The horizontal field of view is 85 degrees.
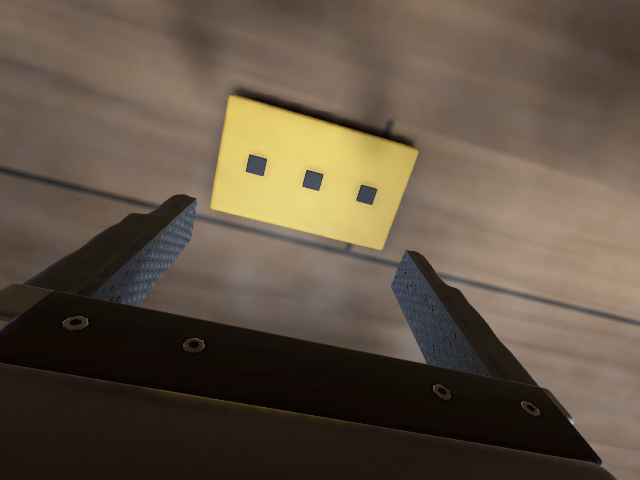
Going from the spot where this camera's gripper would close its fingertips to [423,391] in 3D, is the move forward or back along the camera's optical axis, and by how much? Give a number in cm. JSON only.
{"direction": "back", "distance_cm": 11.5}

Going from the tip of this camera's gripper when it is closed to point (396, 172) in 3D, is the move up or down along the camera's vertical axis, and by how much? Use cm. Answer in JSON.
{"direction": "up", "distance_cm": 5.6}

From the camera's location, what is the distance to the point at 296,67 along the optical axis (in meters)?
0.26

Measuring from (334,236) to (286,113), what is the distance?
10.5 cm

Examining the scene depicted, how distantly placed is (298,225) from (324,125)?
0.269ft

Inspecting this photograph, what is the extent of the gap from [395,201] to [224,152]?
140mm

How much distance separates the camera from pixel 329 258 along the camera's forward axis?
319 millimetres

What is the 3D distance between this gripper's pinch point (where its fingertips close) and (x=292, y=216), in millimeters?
105

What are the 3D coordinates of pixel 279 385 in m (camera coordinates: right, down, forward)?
(-0.007, 0.026, 0.062)

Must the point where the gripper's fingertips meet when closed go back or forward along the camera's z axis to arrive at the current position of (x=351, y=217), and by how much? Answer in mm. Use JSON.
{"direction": "forward", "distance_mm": 104}

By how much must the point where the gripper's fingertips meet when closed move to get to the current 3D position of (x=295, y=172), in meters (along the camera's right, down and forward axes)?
(-0.009, -0.056, 0.088)

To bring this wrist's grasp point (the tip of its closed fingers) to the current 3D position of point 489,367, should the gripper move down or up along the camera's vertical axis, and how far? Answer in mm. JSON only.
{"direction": "down", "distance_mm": 36}

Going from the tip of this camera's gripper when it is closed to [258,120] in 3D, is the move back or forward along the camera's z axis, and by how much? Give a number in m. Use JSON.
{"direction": "forward", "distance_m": 0.073}

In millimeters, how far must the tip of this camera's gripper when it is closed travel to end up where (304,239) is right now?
126

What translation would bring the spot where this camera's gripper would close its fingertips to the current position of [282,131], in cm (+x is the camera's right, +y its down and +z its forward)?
(-1.7, -8.4, 7.6)

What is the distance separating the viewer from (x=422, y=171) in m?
0.29

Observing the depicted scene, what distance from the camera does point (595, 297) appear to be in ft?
1.14

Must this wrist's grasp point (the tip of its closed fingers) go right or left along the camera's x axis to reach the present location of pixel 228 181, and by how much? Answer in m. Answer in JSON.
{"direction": "left", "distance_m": 0.061}

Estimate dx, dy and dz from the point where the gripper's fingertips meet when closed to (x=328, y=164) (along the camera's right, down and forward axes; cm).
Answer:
(1.7, -6.2, 8.7)

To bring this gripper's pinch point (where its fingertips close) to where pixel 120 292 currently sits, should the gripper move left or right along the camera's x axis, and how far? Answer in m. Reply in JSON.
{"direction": "left", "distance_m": 0.048}
